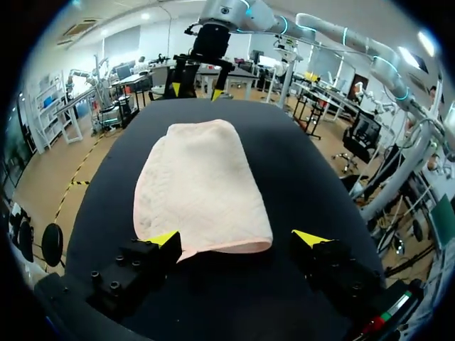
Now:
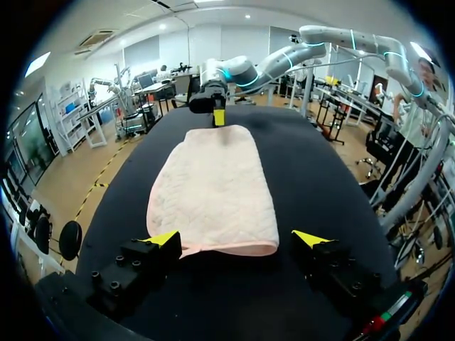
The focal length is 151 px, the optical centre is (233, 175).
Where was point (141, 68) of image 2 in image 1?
[120, 59]
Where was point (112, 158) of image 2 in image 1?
[88, 154]
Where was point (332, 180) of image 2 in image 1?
[315, 175]
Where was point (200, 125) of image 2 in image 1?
[182, 119]
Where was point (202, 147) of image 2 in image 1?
[186, 142]
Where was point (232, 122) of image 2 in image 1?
[215, 116]
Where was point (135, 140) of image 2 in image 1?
[111, 134]
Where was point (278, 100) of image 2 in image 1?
[255, 94]
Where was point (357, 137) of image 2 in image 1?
[334, 132]
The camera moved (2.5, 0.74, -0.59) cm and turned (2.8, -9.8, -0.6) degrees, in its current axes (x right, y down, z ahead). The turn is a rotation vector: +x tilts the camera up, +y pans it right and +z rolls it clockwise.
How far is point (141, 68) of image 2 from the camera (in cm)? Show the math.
Match in image 1: (120, 59)
Lens distortion: too large to triangulate
Depth by eye ~ 279.9 cm
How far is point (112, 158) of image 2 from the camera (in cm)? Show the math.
Match in image 1: (88, 154)
Lens distortion: too large to triangulate
Depth by eye ~ 152.3 cm
